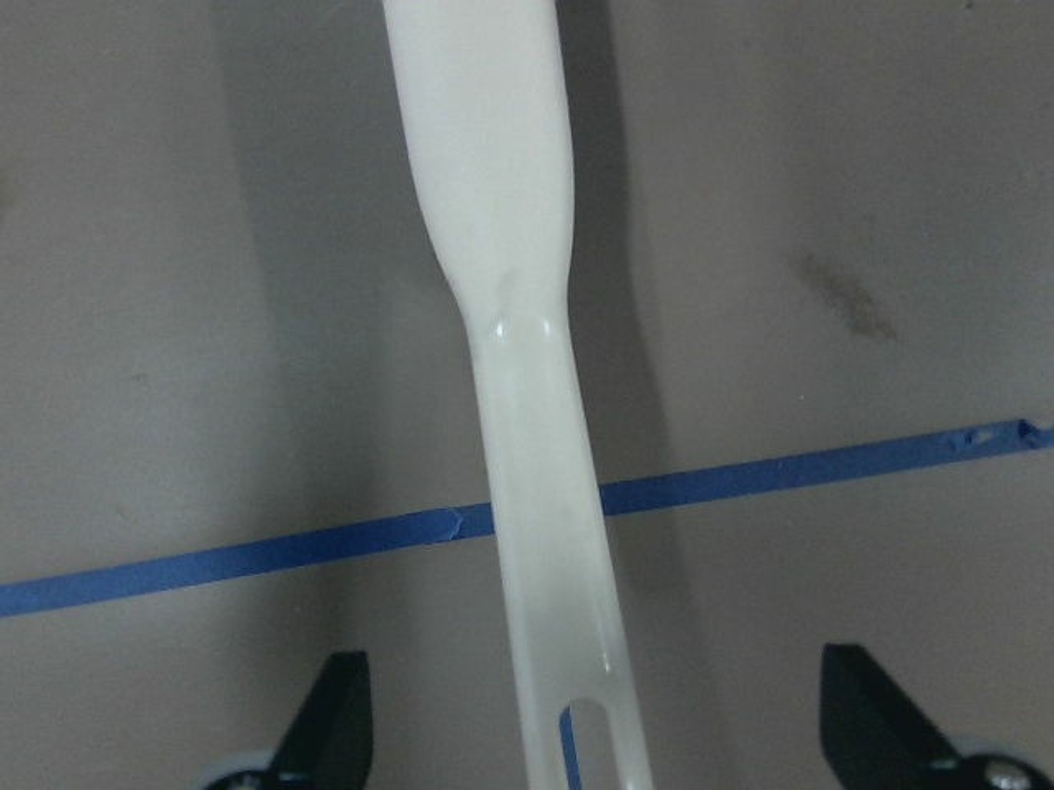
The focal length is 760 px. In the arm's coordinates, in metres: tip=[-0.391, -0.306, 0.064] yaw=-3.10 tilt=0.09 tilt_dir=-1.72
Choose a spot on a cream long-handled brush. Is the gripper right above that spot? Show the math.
Cream long-handled brush: at (478, 61)
Where the gripper would land: (590, 671)
Gap right in the picture ≈ -0.021 m
Gap up in the picture ≈ 0.132 m
Picture right, in the arm's axes = (cos(yaw), sin(yaw)) = (cos(-3.10), sin(-3.10)) = (-0.999, -0.042)
Picture up, in the arm's axes = (-sin(yaw), cos(yaw)) = (0.042, -0.999)
Move = gap right * picture right + gap up * picture up = -0.021 * (-0.999, -0.042) + 0.132 * (0.042, -0.999) = (0.027, -0.131) m
Goal = tip + move = (-0.391, -0.306) + (0.027, -0.131) = (-0.364, -0.437) m
Length of the move = sqrt(0.027^2 + (-0.131)^2) = 0.134 m
Lined up (within 0.02 m)? 0.134 >= 0.02, so no
